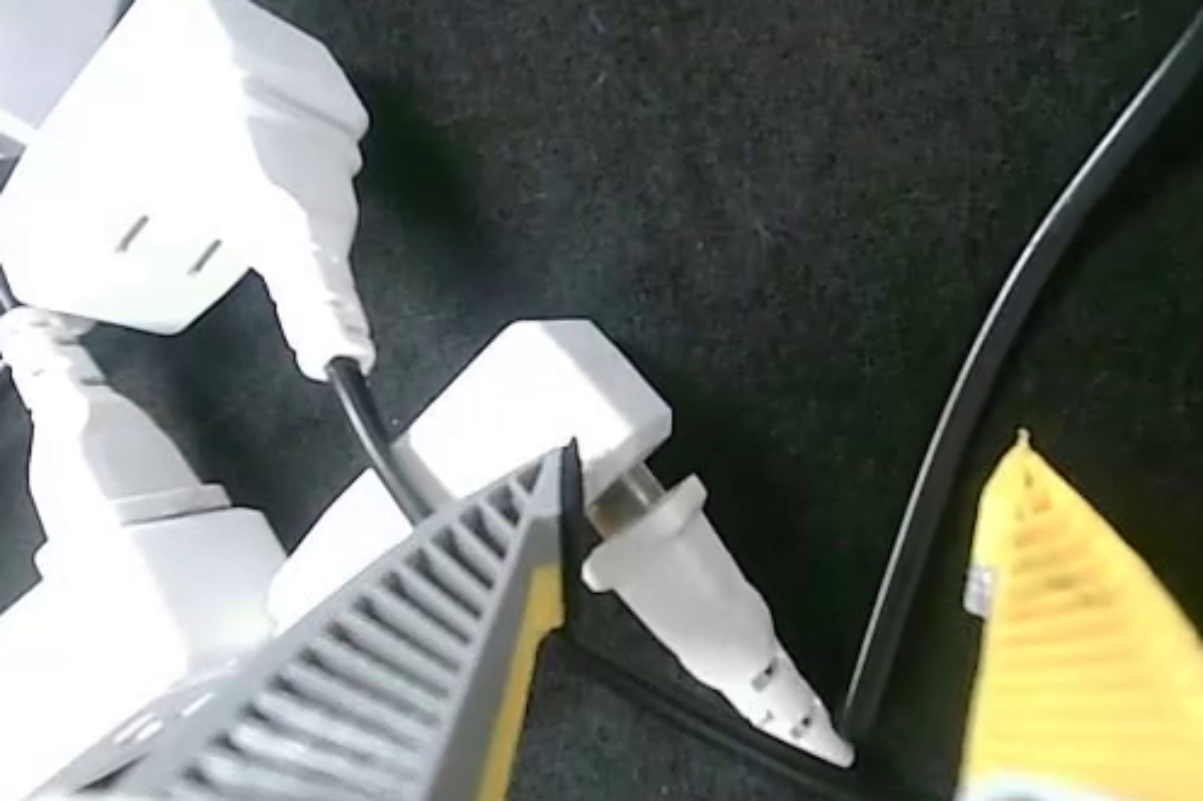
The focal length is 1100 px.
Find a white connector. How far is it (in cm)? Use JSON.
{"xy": [197, 161], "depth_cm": 14.4}
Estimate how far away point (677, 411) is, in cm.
15.0
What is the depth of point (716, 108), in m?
0.15
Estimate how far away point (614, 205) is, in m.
0.16
